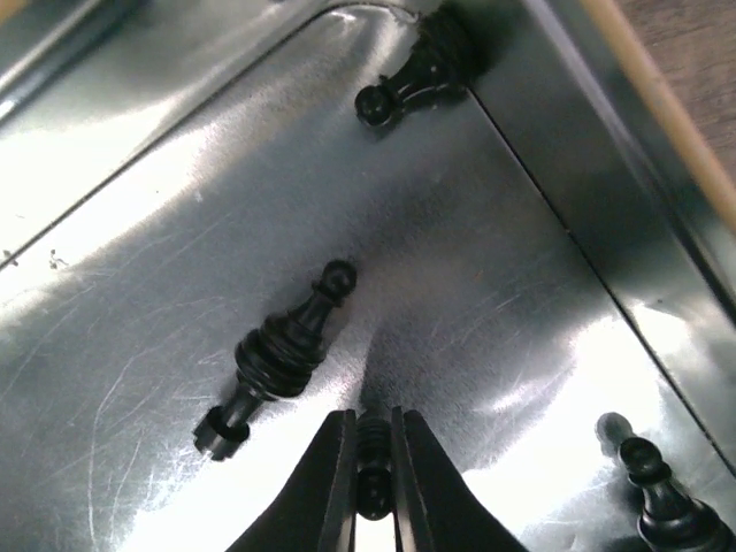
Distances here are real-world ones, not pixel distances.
point-to-point distance pixel (x=175, y=347)–pixel (x=643, y=274)	10 centimetres
range to pixel (x=478, y=353)	10 centimetres
distance pixel (x=457, y=232) to pixel (x=707, y=483)	8 centimetres
farther from camera (pixel (x=175, y=347) vs pixel (x=631, y=267))	pixel (x=175, y=347)
which nearer pixel (x=331, y=461) vs pixel (x=707, y=483)	pixel (x=331, y=461)
nearer item, pixel (x=457, y=232) vs pixel (x=643, y=274)	pixel (x=643, y=274)
3D dist pixel (x=331, y=461) to pixel (x=478, y=353)	5 centimetres
